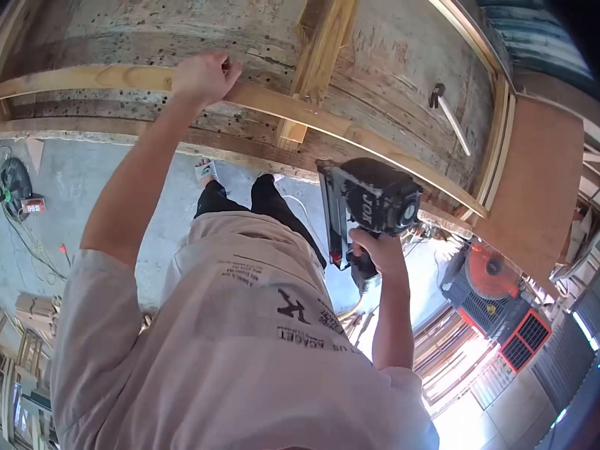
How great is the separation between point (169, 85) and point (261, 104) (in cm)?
16.4

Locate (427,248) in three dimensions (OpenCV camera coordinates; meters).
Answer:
(1.336, 0.228, 2.126)

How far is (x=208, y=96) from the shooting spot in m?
0.281

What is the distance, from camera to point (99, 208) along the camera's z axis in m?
0.185

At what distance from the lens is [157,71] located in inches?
10.06

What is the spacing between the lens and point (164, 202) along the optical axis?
112.0 centimetres

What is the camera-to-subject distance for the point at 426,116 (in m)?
0.593

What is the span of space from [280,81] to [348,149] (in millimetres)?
234

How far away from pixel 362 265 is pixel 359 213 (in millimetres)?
127

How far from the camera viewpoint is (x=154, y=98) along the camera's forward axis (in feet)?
1.131

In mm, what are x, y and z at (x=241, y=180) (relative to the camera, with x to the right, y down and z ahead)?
(-306, -237, 1180)

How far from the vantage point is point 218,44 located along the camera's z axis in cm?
34.4

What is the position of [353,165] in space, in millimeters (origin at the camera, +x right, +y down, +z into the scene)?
(79, -86, 325)

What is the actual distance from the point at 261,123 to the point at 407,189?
342 millimetres

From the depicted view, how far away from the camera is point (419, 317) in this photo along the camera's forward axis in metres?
3.043

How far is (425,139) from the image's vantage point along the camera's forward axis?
2.065ft

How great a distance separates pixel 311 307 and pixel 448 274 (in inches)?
122.67
